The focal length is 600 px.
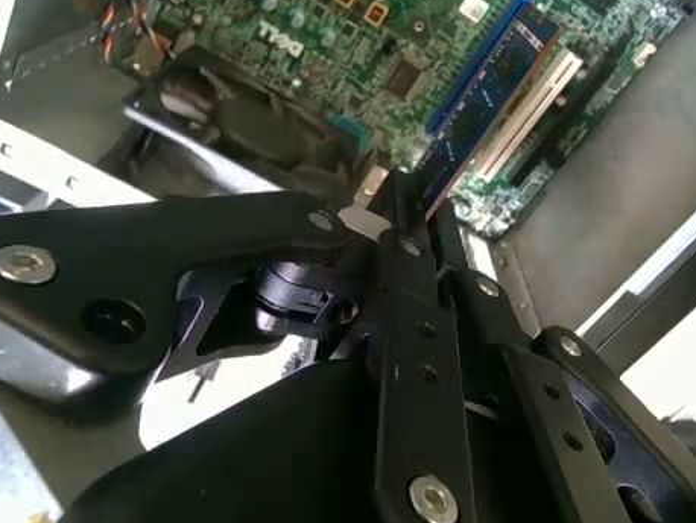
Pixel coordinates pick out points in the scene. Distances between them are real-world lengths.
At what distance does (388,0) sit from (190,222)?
26.2 centimetres

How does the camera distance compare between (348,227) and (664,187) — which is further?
(664,187)

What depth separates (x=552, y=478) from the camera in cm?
7.3

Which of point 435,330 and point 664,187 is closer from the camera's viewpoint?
point 435,330

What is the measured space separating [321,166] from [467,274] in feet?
0.469

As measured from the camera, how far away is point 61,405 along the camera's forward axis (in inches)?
2.74

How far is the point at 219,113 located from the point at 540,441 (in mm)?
202

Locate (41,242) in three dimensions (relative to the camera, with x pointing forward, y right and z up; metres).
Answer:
(0.078, -0.038, 0.002)

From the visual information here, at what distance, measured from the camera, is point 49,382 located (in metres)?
0.068

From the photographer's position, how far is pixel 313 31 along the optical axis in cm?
32.7

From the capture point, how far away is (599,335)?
23.6cm

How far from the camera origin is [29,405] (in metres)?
0.070

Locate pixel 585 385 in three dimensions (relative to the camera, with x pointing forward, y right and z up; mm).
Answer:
(105, 42, -22)

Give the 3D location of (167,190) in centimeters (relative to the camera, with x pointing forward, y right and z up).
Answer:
(21.9, -6.4, 2.6)

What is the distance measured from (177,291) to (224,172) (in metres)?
0.144

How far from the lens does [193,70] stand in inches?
10.32

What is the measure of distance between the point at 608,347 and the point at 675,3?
201 millimetres

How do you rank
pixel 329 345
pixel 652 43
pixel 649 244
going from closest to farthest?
pixel 329 345 → pixel 649 244 → pixel 652 43

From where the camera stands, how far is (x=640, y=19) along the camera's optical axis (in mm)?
311

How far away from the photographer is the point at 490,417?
0.296 ft

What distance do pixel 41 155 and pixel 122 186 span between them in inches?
1.05

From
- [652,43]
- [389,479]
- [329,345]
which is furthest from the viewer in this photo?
[652,43]

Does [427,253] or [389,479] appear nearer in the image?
[389,479]
